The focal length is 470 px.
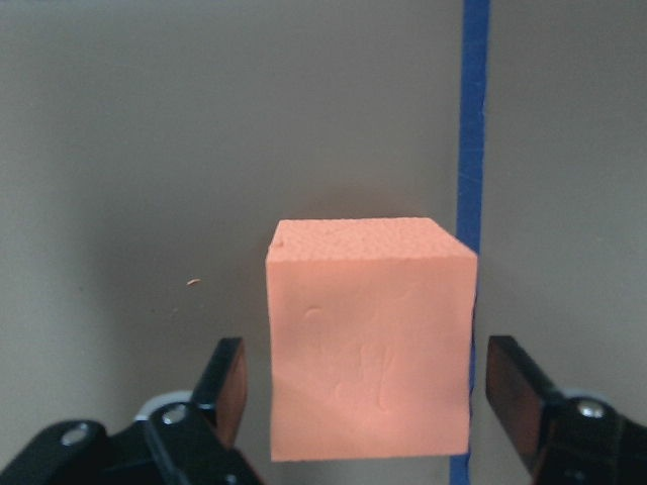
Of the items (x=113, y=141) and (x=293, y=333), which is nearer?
(x=293, y=333)

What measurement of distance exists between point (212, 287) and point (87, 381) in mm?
69

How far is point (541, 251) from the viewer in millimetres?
195

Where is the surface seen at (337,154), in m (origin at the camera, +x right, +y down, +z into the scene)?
(0.002, -0.034, 0.182)

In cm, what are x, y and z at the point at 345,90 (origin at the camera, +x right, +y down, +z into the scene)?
(0.5, -5.6, 17.7)

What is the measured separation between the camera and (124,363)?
0.199 metres

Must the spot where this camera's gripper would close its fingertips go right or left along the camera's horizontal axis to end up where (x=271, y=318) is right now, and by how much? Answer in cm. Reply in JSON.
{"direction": "left", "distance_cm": 2.8}

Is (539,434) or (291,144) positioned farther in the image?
(291,144)

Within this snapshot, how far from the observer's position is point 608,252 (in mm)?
196

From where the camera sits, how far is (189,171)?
0.182 m

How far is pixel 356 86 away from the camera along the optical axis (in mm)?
177

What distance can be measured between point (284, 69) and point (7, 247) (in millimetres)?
129

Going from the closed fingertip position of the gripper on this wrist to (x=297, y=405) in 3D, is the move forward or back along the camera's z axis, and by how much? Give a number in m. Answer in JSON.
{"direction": "back", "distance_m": 0.022}

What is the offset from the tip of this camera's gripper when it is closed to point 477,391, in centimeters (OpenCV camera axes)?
(5.3, 2.8, 4.9)

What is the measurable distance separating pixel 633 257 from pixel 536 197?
5.1cm

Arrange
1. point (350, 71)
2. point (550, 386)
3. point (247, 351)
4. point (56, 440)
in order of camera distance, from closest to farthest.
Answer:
1. point (56, 440)
2. point (550, 386)
3. point (350, 71)
4. point (247, 351)

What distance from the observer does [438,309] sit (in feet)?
0.434

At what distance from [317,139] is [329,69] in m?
0.026

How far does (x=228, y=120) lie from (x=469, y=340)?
0.116 metres

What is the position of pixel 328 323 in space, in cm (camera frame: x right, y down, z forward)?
(-0.1, 2.3, 13.3)

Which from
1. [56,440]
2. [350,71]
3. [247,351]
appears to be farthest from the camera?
[247,351]

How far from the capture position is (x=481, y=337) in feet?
0.665

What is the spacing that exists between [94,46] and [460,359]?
165 millimetres

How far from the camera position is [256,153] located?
18.1cm

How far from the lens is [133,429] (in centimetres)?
10.1

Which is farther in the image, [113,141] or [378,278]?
[113,141]

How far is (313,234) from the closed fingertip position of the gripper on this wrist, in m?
0.045
